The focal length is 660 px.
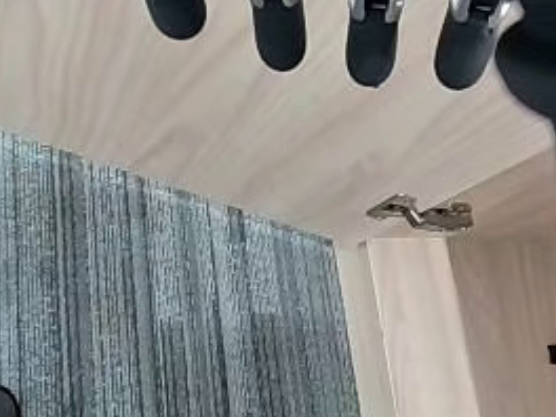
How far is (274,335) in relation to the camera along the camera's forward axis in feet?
2.18

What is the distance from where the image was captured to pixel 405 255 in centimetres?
67.9

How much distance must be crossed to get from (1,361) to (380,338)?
1.112 feet

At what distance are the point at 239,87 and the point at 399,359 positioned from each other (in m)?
0.33

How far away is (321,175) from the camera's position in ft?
1.82

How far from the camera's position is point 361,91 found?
436 mm

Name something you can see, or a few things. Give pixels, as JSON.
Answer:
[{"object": "hinge", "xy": [409, 213]}]

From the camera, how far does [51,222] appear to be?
0.61 meters

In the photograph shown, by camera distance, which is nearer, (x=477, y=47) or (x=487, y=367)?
(x=477, y=47)

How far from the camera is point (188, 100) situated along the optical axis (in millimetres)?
484

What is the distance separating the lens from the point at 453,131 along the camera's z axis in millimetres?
461

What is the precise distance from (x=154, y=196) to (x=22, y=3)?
26.5 cm

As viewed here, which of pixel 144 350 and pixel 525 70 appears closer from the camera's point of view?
pixel 525 70

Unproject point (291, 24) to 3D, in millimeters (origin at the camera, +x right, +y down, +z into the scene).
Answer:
(5, -54, 197)

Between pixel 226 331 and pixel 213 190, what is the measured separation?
13.9 cm

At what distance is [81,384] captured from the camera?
574 mm

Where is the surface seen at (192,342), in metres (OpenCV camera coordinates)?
(-0.079, 0.126, 0.627)

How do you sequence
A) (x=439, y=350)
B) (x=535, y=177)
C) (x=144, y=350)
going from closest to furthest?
(x=535, y=177), (x=144, y=350), (x=439, y=350)
